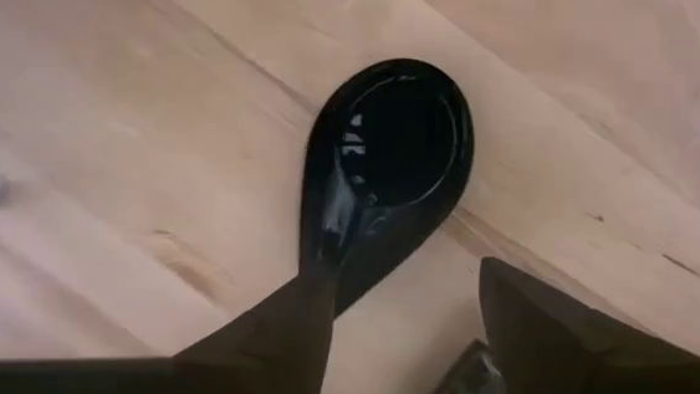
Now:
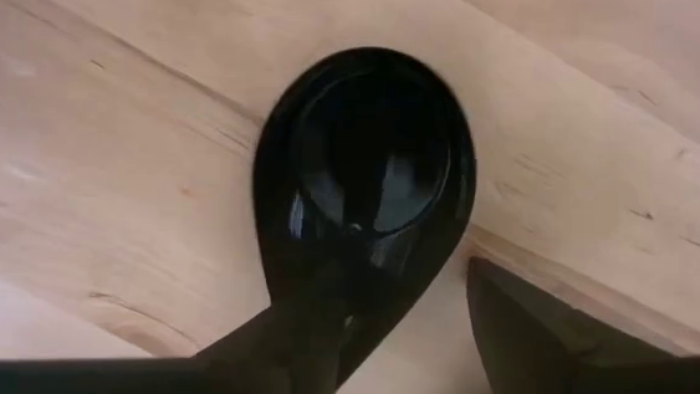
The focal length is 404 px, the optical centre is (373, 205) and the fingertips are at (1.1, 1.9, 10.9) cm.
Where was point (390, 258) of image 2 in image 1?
[395, 223]
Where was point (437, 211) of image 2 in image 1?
[436, 192]
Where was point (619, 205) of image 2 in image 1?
[577, 207]
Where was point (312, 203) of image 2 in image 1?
[345, 175]
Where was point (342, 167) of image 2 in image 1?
[372, 150]
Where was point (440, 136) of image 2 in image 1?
[450, 135]
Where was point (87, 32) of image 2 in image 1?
[196, 28]
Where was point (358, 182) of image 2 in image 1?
[381, 162]
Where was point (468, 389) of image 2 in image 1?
[445, 351]
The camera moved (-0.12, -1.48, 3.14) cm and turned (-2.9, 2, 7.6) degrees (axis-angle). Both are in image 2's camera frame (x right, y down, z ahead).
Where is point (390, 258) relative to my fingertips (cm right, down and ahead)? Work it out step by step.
Same point in image 1: (395, 223)
Lens distortion: small
Without the rotation = (395, 223) rotated by (2.9, -2, -7.6) degrees = (382, 200)
Shift in y = 200 - 258 = -58 px
Pixels from centre = 200 - 205 = -5 px
Depth = (focal length * move down - pixels from centre * move ahead) / shift = (404 * (-1.48) - (-5) * 3.14) / (-58) = (-597.92 - (-15.7)) / (-58) = -582.22 / (-58) = 10.0 cm
Right of the camera = (x - centre x) * depth / focal length = (390 - 373) * 10.0 / 404 = 0.4 cm
Down from the camera = (y - centre y) * depth / focal length = (258 - 205) * 10.0 / 404 = 1.3 cm
From the fingertips = (right, down, depth) - fingertips = (0.4, 1.3, 10.0) - (1.1, 1.9, 10.9) = (-0.7, -0.6, -0.9) cm
Is that point where the fingertips would close? yes
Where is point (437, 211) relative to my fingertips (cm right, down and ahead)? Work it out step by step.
Same point in image 1: (436, 192)
Lens distortion: small
Without the rotation = (436, 192) rotated by (2.9, -2, -7.6) degrees = (418, 164)
Shift in y = 164 - 211 = -47 px
Pixels from centre = 164 - 205 = -41 px
Depth = (focal length * move down - pixels from centre * move ahead) / shift = (404 * (-1.48) - (-41) * 3.14) / (-47) = (-597.92 - (-128.74)) / (-47) = -469.18 / (-47) = 10.0 cm
Right of the camera = (x - centre x) * depth / focal length = (437 - 373) * 10.0 / 404 = 1.6 cm
Down from the camera = (y - centre y) * depth / focal length = (211 - 205) * 10.0 / 404 = 0.1 cm
From the fingertips = (right, down, depth) - fingertips = (1.6, 0.1, 10.0) - (1.1, 1.9, 10.9) = (0.5, -1.8, -0.9) cm
Is that point where the fingertips would close? no
